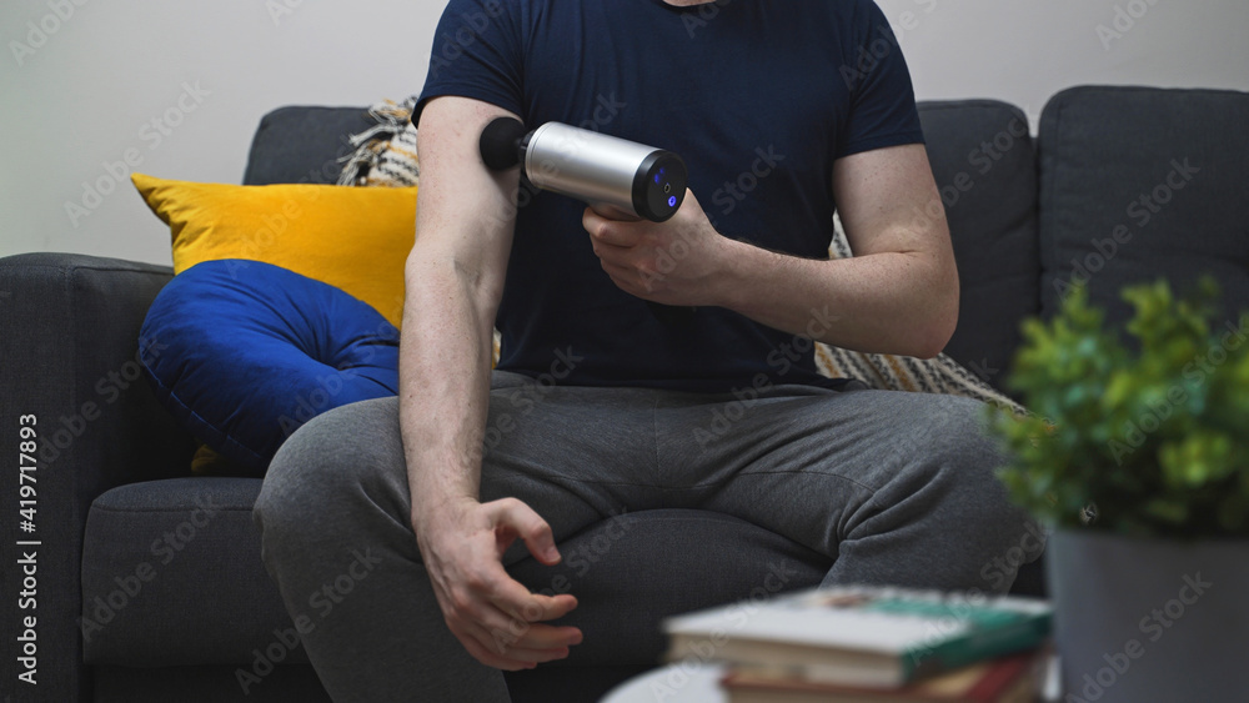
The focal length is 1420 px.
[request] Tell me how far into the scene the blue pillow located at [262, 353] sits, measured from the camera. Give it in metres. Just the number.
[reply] 1.454
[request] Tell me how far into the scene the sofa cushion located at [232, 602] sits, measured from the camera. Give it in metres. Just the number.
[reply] 1.376
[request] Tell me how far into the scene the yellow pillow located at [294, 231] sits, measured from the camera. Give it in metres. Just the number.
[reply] 1.718
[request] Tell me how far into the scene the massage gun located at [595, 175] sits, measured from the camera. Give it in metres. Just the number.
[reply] 1.181
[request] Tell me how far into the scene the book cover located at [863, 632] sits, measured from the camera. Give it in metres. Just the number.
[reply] 0.757
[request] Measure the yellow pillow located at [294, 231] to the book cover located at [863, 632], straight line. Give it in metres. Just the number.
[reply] 1.134
